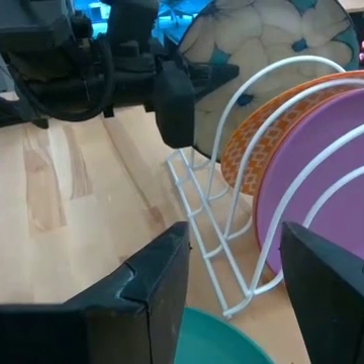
remaining end effector advance to the brownish speckled plate located at (269, 40)?
=> Approximately 27.8 cm.
How far is the orange plate located at (272, 127) from the end effector fingertips?
=> Approximately 17.7 cm.
quick check: the brownish speckled plate located at (269, 40) left or right of the tool tip
=> Right.
